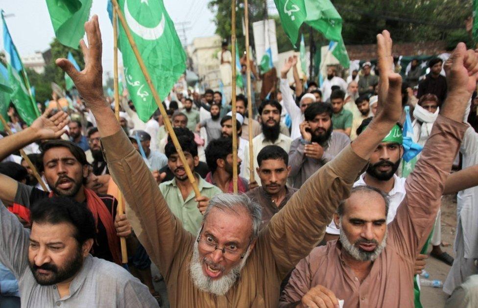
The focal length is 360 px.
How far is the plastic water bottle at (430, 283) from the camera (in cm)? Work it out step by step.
Opposite edges: (420, 282), (443, 284)
Actual span: about 25.1 cm
Span in pixels = sqrt((443 - 420)^2 + (284 - 282)^2) = 23 px
Depth = focal length * actual span / span in pixels = 360 * 25.1 / 23 = 392.9 cm
